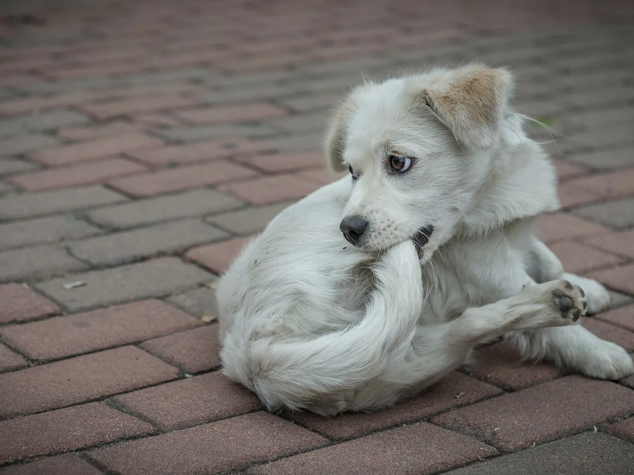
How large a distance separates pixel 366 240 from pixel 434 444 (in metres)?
0.63

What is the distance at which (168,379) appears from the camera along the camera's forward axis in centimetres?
257

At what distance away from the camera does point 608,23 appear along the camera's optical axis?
302 inches

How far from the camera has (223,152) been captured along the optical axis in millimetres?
4629

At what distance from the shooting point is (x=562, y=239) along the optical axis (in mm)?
3666

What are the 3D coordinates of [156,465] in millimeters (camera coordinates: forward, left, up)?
(2056, 408, -583)

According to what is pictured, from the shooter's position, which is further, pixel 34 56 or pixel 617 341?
pixel 34 56

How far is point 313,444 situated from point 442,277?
31.5 inches

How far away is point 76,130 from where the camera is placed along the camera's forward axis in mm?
4915

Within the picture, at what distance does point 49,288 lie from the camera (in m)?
3.13

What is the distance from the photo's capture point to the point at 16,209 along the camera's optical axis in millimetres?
3811

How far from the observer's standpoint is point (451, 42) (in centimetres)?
678

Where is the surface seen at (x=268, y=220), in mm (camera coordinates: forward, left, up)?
(3743, 224, 77)

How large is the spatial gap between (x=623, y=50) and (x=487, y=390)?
5.06 m

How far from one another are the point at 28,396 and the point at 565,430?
5.13 feet

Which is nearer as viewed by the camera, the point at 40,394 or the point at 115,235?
the point at 40,394

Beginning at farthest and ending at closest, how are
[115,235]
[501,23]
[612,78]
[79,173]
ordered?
[501,23] > [612,78] > [79,173] > [115,235]

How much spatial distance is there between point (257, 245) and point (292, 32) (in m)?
4.99

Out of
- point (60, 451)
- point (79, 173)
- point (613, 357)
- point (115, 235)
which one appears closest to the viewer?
point (60, 451)

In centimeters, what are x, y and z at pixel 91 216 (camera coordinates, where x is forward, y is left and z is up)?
(380, 106, 10)

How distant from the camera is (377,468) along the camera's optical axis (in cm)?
208

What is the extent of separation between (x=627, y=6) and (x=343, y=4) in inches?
114
